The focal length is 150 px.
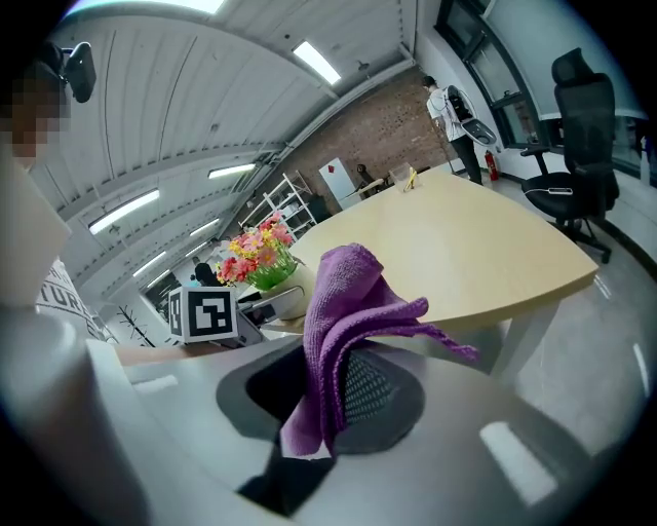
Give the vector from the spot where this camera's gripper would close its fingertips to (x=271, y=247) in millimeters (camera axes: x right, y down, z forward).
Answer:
(-84, -76, 154)

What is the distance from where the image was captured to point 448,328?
0.140 meters

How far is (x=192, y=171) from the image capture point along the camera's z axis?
7.228 feet

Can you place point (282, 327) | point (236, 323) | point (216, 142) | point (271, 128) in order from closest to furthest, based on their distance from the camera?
point (236, 323) < point (282, 327) < point (216, 142) < point (271, 128)

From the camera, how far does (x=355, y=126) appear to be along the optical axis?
2.980 meters

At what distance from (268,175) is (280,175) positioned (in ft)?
1.632

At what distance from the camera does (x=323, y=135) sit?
11.015 ft

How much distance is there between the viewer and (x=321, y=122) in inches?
119.73

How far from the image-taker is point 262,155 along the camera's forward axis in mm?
3745

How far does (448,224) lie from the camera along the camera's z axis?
0.264m

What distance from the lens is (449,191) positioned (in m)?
0.369

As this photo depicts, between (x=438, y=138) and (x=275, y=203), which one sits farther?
(x=275, y=203)

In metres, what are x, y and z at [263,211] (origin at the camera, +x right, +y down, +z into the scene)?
(-2.085, -1.697, 5.021)

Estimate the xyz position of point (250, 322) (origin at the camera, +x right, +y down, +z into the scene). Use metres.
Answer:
(-0.106, 0.090, 0.205)

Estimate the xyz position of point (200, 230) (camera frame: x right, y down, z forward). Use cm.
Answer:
(-435.9, -105.3, 460.9)

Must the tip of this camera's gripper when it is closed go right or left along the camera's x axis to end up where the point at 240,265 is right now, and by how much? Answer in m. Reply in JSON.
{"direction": "left", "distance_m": 0.137}

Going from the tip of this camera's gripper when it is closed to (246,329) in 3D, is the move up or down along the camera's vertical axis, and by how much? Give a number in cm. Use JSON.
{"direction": "down", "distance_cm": 4.5}

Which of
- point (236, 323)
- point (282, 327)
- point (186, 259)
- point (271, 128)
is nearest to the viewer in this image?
point (236, 323)

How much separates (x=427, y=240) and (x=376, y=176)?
155.14 inches

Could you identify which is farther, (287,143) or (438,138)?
(287,143)

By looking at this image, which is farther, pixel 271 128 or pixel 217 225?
pixel 217 225

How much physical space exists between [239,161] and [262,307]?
4.548 meters

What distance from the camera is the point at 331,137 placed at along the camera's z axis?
3.333 metres

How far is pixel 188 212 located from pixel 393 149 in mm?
5492

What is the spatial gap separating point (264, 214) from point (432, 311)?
5.633 m

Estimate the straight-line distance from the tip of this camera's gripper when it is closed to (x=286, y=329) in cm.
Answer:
21.1

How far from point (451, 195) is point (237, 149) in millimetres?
3896
